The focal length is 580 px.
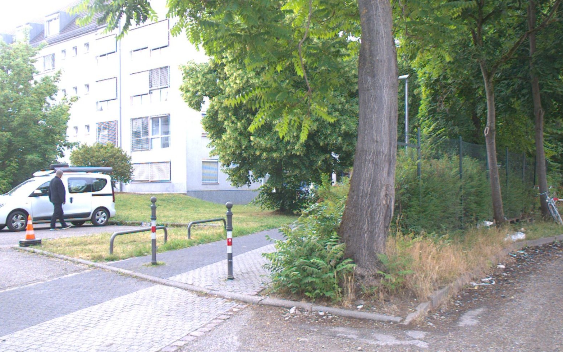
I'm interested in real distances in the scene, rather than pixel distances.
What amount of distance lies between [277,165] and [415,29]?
46.7 feet

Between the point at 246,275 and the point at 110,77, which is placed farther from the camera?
the point at 110,77

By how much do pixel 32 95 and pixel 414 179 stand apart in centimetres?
2391

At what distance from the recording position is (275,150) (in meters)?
22.0

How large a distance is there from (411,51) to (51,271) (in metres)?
6.61

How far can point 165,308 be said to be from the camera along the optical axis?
6.73 metres

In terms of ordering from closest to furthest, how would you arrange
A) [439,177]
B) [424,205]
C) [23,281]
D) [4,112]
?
1. [23,281]
2. [424,205]
3. [439,177]
4. [4,112]

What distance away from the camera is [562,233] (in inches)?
518

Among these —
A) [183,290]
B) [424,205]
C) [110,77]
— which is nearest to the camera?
[183,290]

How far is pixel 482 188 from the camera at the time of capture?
13.8 meters

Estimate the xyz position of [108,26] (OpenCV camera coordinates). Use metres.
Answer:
(-2.48, -2.03, 8.28)

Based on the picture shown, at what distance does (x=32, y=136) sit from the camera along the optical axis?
2753cm

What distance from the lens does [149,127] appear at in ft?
133

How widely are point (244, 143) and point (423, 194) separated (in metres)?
13.2

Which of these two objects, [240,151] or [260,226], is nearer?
[260,226]

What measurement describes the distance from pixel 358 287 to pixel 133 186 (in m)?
37.0

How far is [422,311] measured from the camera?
6103mm

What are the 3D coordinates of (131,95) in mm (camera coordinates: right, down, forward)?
(-10811, -5520, 41773)

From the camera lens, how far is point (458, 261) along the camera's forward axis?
7.81 meters

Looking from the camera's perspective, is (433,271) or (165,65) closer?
(433,271)

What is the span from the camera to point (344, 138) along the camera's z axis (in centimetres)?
2275

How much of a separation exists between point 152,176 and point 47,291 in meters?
33.2

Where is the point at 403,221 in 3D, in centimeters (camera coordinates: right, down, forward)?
(191, 67, 906)
